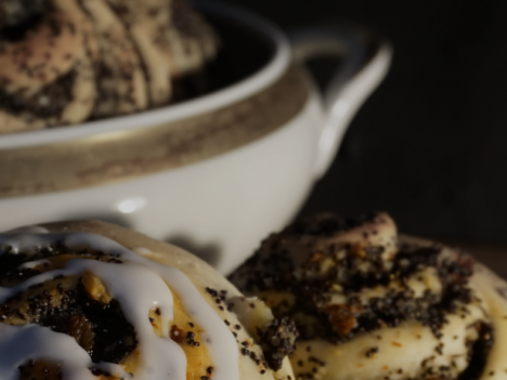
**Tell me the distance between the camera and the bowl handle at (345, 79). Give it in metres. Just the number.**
0.464

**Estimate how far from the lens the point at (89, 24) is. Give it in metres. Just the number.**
0.381

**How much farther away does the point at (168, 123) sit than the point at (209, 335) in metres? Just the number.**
0.077

